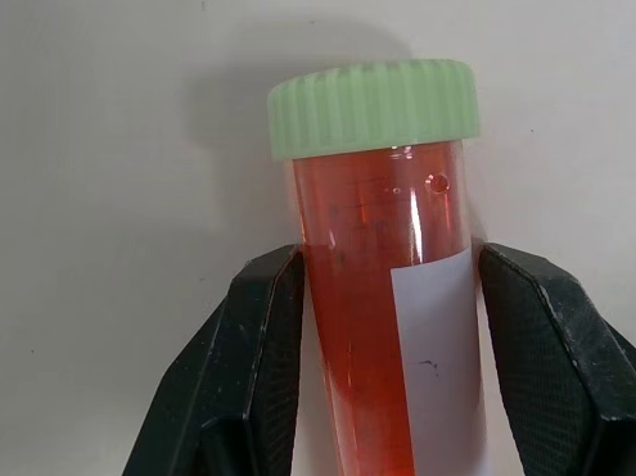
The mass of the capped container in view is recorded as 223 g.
### Which sits in front relative to the camera, the spot at pixel [279, 475] or the spot at pixel [198, 116]?
spot at pixel [279, 475]

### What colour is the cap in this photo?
The cap is light green.

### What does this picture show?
A capped plastic tube with red contents and a blank white label sits between two black gripper fingers over a pale surface.

### Estimate how far from the lens the point at [377, 331] is. (Unit: inches) Number only.
3.5

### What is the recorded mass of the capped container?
The recorded mass of the capped container is 223 g.

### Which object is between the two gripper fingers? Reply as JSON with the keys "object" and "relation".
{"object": "capped tube", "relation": "between the two gripper fingers"}

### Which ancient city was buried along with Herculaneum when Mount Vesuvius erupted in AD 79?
Pompeii

